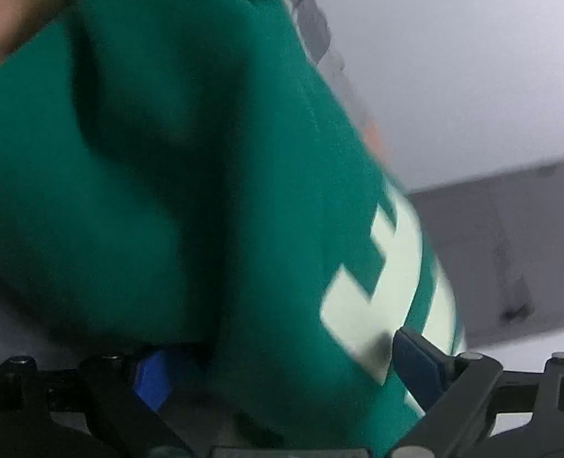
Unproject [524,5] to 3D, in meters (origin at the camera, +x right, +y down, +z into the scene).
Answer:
(0.961, -0.918, 1.283)

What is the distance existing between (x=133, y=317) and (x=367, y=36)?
1686mm

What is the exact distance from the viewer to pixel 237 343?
108 millimetres

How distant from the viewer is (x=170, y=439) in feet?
0.210

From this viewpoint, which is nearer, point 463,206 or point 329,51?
point 329,51

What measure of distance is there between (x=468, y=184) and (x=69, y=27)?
82.40 inches

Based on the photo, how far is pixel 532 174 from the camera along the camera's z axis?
1.786 m

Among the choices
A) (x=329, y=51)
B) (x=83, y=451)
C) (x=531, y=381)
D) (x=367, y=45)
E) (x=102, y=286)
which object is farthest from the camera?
(x=367, y=45)

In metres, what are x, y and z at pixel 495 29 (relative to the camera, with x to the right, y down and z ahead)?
(0.862, -0.828, 1.394)

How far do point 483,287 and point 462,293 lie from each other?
3.61 inches

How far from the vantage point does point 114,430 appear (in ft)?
0.217

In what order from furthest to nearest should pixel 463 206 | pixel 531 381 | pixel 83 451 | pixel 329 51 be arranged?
1. pixel 463 206
2. pixel 329 51
3. pixel 531 381
4. pixel 83 451

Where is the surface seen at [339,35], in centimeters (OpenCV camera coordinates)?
(22.8, -79.2, 155.3)

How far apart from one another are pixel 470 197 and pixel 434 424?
2005 mm

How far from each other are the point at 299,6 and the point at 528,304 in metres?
1.390

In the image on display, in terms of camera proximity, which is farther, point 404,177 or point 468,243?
point 404,177

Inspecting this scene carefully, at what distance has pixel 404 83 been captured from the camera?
1.653 meters

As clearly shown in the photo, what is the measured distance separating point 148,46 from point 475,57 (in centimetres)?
177.1

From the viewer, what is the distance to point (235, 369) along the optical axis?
113mm

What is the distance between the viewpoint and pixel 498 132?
171.6cm

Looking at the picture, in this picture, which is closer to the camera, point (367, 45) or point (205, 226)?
point (205, 226)

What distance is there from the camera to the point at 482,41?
144.4 cm

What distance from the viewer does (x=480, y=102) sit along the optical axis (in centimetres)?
163.8
